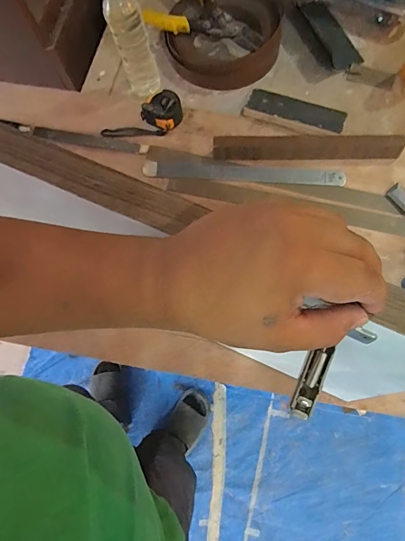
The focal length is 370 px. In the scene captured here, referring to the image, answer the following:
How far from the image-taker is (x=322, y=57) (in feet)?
2.29

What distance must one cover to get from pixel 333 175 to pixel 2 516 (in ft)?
1.98

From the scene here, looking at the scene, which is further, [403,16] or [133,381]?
[133,381]

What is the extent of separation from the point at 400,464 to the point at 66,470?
122.3 centimetres

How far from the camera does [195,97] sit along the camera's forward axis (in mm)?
703

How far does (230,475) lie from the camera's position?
116.0 cm

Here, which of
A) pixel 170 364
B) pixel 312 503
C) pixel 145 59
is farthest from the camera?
pixel 312 503

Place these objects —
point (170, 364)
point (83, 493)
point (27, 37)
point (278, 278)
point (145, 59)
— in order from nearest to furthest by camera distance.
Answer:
point (278, 278)
point (83, 493)
point (170, 364)
point (145, 59)
point (27, 37)

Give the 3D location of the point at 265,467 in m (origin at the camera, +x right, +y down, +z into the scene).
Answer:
(0.206, 0.640, 1.152)

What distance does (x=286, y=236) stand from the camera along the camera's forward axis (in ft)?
0.59

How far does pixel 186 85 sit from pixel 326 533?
1.27 metres

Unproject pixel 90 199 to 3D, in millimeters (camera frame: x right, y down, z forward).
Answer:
(-77, -49, 273)

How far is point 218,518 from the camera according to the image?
3.635 feet

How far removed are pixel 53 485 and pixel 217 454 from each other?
3.469ft

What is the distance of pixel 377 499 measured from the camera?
42.36 inches

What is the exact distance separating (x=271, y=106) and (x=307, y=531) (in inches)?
46.76

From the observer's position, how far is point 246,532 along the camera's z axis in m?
1.09

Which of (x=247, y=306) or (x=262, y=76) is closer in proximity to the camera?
(x=247, y=306)

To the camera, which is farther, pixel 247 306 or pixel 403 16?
pixel 403 16

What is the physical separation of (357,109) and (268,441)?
1.00m

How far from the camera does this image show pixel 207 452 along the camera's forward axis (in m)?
1.18

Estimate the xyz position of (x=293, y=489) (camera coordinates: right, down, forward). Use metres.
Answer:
(0.291, 0.700, 1.122)

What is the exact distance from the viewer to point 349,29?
0.71 metres
